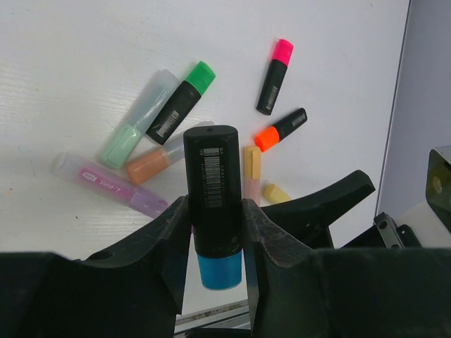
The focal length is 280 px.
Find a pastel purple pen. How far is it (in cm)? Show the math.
Position in the image: (72, 168)
Opposite edges: (105, 196), (116, 174)
Size in the image = √((116 − 105)² + (196 − 174)²) = 25 px
Actual size ≈ 2.3 cm
Distance from the camera = focal length × actual size ÷ size in the image = 280 × 2.3 ÷ 25 = 25.8 cm
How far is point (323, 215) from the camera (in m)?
0.205
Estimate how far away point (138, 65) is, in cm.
28.3
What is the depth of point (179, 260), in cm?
12.1
